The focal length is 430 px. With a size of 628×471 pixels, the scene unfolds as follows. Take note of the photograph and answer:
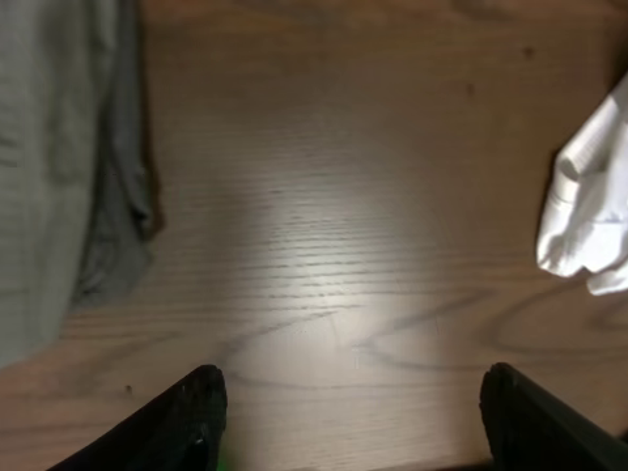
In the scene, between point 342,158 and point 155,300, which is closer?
point 342,158

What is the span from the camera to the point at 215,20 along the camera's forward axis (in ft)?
0.710

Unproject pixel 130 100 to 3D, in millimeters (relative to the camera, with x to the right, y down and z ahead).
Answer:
(-88, -65, 213)

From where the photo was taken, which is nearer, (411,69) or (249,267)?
(411,69)

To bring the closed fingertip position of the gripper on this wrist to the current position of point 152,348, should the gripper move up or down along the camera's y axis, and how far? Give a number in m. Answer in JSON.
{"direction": "down", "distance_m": 0.044}

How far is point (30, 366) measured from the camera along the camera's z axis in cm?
30.2

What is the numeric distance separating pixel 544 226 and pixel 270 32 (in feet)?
0.701

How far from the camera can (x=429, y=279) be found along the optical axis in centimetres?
29.3

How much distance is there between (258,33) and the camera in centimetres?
22.0

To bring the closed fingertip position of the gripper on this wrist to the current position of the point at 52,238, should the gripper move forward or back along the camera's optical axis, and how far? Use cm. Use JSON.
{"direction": "forward", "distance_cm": 9.4}

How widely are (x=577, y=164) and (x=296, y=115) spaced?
184 mm

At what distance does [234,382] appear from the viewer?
0.322 m

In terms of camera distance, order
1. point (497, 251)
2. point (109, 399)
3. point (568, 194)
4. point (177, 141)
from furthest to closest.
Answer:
point (109, 399)
point (497, 251)
point (568, 194)
point (177, 141)

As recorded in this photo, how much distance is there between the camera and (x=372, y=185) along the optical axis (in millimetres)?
260

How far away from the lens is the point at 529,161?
0.850 feet

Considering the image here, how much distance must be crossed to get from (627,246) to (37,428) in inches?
17.22

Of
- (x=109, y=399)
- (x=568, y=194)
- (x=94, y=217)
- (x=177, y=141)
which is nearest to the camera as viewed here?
(x=94, y=217)

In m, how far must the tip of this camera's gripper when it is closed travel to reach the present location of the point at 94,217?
0.169

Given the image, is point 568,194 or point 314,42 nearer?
point 314,42

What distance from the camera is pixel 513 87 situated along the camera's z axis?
0.781ft

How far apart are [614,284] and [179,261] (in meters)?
0.303

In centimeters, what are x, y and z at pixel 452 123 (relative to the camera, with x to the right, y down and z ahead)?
(8.2, -6.7, 24.5)

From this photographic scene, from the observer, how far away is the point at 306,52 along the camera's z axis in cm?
22.5

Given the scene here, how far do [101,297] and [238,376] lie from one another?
0.121 metres

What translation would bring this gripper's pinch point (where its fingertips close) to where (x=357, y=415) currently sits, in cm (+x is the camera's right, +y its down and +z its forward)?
(2.8, 11.5, 25.3)

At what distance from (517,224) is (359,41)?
0.159m

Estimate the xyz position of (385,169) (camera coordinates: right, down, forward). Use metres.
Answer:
(0.044, -0.040, 0.256)
